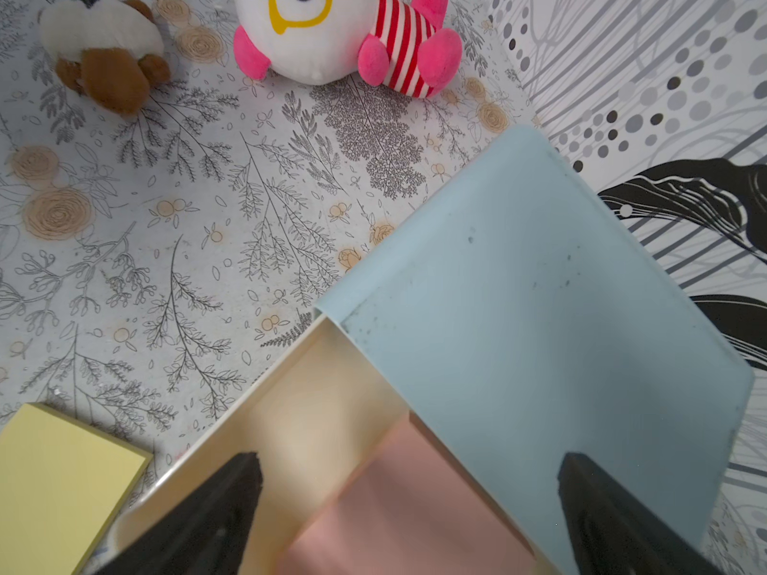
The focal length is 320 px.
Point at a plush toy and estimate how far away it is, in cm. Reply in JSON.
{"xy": [313, 40], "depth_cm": 26.1}
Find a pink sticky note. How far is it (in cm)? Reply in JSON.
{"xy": [406, 522], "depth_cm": 13.8}
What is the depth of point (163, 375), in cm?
22.8
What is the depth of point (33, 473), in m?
0.190
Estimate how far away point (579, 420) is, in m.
0.122
